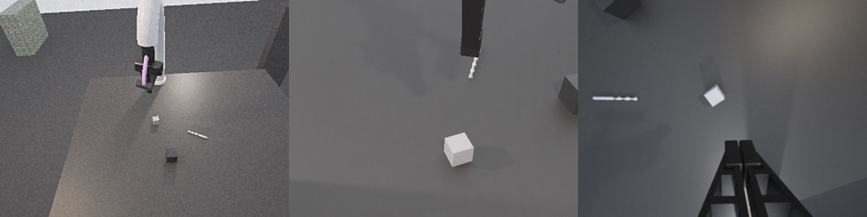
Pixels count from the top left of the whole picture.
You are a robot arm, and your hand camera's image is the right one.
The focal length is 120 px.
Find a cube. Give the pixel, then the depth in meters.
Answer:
(714, 95), 0.235 meters

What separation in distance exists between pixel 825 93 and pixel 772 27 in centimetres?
17.5

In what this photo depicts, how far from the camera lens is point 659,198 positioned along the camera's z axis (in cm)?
37.2

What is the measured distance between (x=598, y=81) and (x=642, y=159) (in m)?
0.20

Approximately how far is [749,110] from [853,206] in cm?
258.2

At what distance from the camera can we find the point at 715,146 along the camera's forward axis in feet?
1.01

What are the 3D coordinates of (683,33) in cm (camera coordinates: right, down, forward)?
(-7.1, -13.4, 22.4)

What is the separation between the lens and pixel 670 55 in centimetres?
23.6

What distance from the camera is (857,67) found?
9.71 inches

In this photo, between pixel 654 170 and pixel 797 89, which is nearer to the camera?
pixel 797 89

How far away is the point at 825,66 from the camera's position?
9.65 inches

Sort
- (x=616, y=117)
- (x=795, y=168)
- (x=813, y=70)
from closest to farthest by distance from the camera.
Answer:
(x=813, y=70), (x=616, y=117), (x=795, y=168)

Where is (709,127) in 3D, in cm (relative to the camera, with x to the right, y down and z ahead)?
(-3.1, 4.5, 29.1)

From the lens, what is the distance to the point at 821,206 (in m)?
1.68

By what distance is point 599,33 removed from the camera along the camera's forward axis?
0.22m

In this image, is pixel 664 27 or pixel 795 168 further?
pixel 795 168

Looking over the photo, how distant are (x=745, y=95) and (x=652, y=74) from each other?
195 millimetres

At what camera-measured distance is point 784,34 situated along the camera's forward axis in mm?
226
